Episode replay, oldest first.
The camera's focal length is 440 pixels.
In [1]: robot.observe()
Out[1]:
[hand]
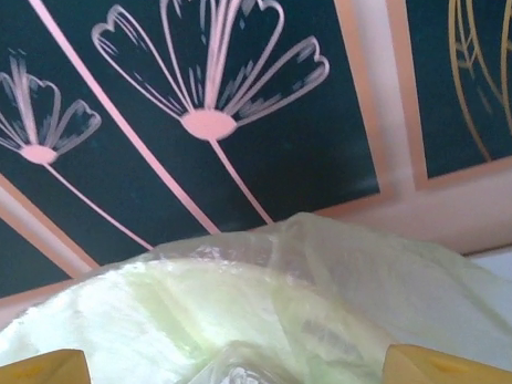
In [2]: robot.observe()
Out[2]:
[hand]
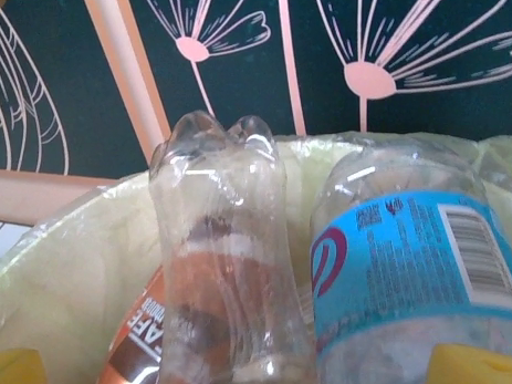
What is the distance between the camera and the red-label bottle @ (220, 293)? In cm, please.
15.9 centimeters

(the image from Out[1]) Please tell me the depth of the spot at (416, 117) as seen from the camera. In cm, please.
35.9 centimeters

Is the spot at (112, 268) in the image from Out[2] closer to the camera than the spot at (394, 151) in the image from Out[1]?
Yes

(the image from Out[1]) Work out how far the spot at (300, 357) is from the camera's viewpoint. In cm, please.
21.0 centimeters

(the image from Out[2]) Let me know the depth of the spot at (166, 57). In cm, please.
38.9 centimeters

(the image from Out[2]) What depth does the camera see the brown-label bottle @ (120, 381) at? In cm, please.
19.5 centimeters

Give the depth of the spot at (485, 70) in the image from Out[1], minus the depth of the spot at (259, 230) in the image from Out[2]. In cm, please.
15.7 centimeters

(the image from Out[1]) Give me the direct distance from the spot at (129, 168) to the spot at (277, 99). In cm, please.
14.4 centimeters

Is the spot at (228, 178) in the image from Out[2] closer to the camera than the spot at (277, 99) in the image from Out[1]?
Yes

